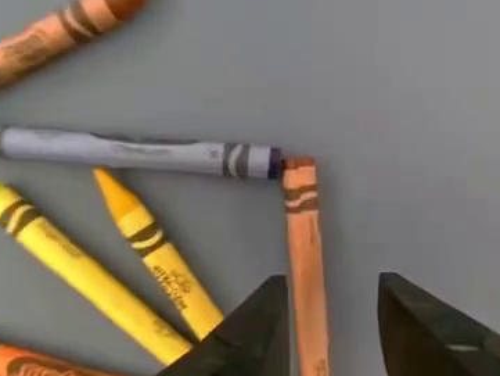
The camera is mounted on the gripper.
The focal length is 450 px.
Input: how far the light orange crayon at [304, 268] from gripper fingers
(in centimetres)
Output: roughly 1.1 cm
